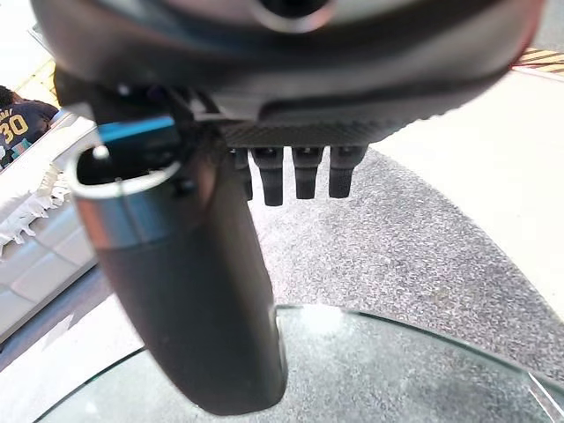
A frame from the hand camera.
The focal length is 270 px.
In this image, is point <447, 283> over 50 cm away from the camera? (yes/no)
no

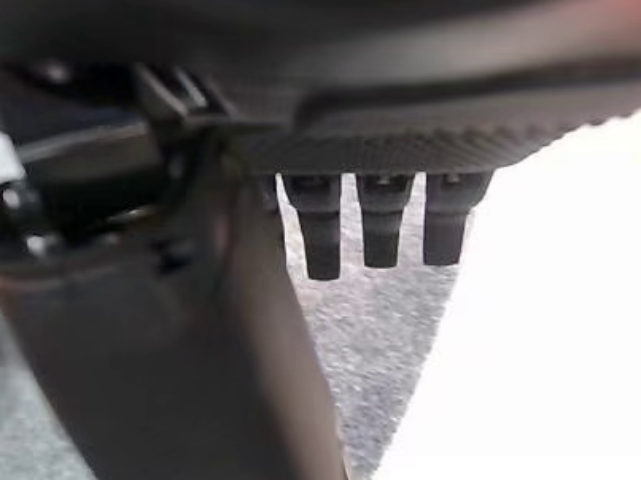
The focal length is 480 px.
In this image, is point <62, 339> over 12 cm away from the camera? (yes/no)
no

